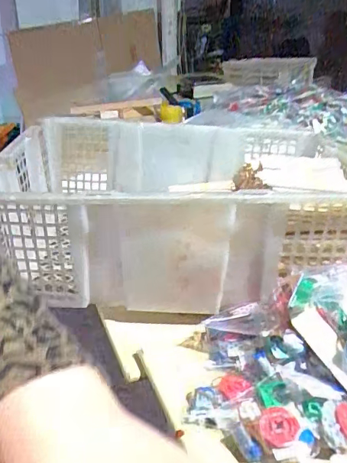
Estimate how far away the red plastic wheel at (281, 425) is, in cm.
39.1
